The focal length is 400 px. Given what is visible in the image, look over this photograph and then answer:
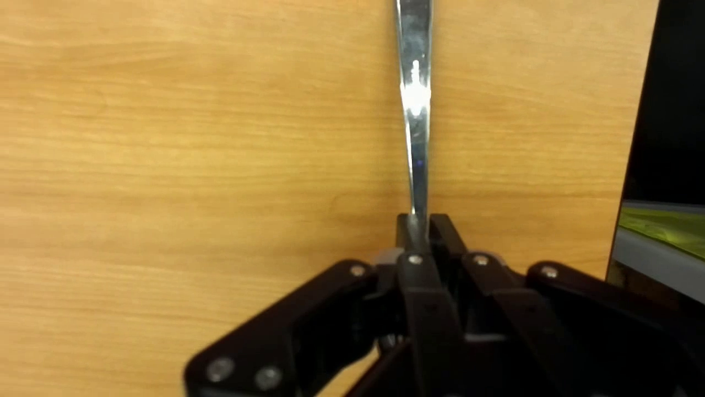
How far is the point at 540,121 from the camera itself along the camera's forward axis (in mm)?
191

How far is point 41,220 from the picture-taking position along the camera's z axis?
0.626 feet

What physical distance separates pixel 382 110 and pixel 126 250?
139 mm

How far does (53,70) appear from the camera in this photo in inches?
7.04

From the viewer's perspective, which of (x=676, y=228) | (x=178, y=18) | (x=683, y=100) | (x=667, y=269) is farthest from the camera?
(x=683, y=100)

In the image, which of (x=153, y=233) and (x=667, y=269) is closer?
(x=153, y=233)

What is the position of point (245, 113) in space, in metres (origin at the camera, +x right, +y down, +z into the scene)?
(-0.049, -0.039, 0.184)

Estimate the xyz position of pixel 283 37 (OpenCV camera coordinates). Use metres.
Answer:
(-0.031, -0.071, 0.179)

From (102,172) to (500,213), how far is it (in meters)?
0.190

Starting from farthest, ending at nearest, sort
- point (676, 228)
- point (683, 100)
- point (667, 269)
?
point (683, 100), point (676, 228), point (667, 269)

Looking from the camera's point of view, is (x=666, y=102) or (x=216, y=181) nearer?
(x=216, y=181)

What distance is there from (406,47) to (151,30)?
111 millimetres

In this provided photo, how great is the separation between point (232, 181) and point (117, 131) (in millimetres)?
55

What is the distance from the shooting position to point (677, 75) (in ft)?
2.499

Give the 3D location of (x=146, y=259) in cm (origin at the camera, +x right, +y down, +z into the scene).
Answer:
(-10.0, 3.0, 19.6)

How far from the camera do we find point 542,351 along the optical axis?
0.082 m

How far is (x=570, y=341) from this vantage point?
8.6 centimetres

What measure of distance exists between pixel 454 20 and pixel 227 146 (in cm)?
11.8

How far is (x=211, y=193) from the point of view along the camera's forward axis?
0.625 ft

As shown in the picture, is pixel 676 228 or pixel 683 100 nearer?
pixel 676 228

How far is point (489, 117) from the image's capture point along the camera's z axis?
0.190 meters

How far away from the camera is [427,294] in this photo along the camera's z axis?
0.102 m

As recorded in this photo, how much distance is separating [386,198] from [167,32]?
0.401 feet
